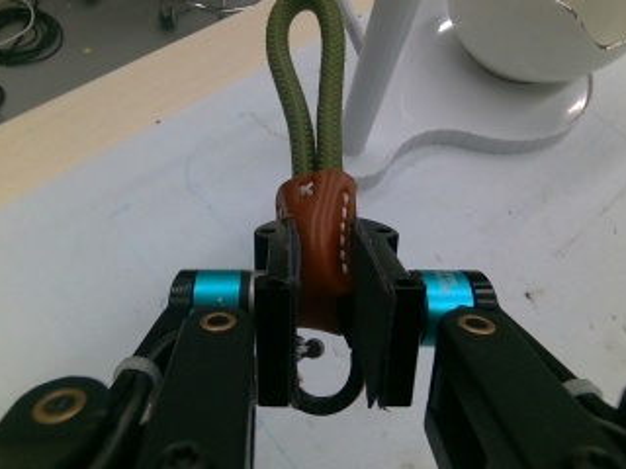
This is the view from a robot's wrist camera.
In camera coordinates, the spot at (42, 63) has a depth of one hundred thirteen centimetres.
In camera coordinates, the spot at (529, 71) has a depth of thirty centimetres.
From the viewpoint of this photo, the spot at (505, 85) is thirty-three centimetres away.
